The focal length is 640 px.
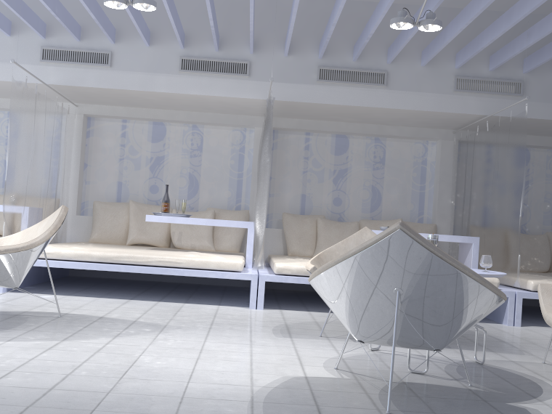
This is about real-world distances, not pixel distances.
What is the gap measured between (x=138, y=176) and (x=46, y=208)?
130 cm

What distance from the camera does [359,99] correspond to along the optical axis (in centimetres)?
659

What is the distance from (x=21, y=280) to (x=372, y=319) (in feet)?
7.68

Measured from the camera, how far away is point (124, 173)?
7.66 meters

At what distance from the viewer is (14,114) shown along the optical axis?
552 centimetres

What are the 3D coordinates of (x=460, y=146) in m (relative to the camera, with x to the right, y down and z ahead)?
(2.08, -0.69, 7.35)

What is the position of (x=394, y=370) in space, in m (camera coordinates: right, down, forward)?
(0.62, 0.85, 3.36)

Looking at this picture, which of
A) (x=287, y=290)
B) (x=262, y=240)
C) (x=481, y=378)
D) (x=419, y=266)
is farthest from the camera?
(x=287, y=290)

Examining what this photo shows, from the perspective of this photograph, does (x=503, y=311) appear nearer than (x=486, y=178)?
Yes

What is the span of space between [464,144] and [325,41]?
7.33 ft

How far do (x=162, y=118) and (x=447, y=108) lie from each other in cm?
320

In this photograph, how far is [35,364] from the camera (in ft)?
9.56

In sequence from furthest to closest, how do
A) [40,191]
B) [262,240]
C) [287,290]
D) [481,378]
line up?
[287,290]
[40,191]
[262,240]
[481,378]

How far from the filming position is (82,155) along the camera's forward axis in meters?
7.54

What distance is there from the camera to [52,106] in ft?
21.6

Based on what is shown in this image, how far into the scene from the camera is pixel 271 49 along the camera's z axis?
6573 mm

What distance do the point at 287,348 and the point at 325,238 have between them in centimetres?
362

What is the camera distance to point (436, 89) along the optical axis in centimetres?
663

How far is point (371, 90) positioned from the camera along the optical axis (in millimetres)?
6597

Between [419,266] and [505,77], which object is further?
[505,77]

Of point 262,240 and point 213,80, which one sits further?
point 213,80

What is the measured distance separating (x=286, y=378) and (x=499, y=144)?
4.02 meters

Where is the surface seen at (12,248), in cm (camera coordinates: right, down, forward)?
(-155, 25, 376)
